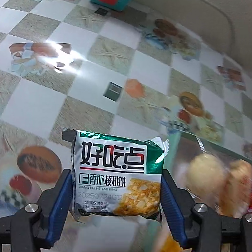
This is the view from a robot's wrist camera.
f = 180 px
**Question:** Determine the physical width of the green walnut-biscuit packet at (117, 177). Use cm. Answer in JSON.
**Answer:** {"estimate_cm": 5.3}

